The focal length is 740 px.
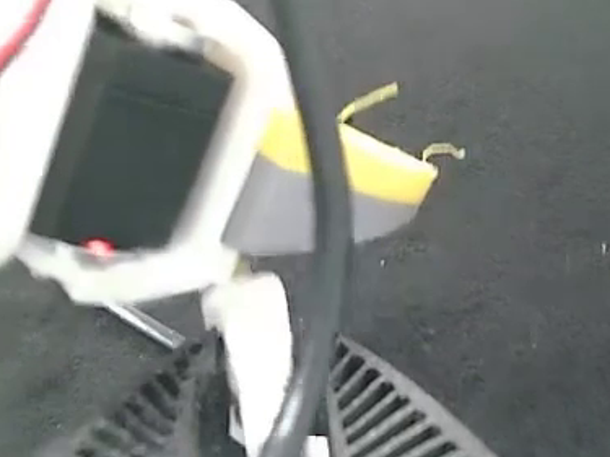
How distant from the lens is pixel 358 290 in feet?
0.781

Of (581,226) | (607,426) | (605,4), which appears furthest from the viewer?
(605,4)

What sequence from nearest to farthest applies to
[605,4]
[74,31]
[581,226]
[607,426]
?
[74,31] < [607,426] < [581,226] < [605,4]

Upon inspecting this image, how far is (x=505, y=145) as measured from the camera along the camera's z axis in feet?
0.931

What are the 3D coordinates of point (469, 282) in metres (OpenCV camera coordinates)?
(0.053, 0.017, 0.239)

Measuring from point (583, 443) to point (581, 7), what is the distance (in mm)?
228

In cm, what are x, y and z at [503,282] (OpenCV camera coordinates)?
(6.4, 1.7, 23.8)

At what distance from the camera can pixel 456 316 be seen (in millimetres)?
230

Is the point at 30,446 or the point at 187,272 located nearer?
the point at 187,272

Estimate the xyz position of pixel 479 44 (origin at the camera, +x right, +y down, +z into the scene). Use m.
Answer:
(0.078, -0.082, 0.330)

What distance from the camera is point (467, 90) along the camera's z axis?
0.308 m

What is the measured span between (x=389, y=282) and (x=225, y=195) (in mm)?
122

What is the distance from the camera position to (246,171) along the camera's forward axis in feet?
0.414

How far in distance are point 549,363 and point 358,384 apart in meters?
0.124

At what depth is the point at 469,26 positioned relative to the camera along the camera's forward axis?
0.340 m

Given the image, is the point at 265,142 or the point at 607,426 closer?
the point at 265,142

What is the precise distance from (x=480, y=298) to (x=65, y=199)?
15.3cm

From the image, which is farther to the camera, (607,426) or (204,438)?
(607,426)

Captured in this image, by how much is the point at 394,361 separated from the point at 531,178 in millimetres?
96

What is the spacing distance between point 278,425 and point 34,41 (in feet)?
0.215

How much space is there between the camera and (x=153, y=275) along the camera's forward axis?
129 millimetres

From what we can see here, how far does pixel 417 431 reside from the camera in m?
0.098

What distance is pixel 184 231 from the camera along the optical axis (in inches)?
5.05
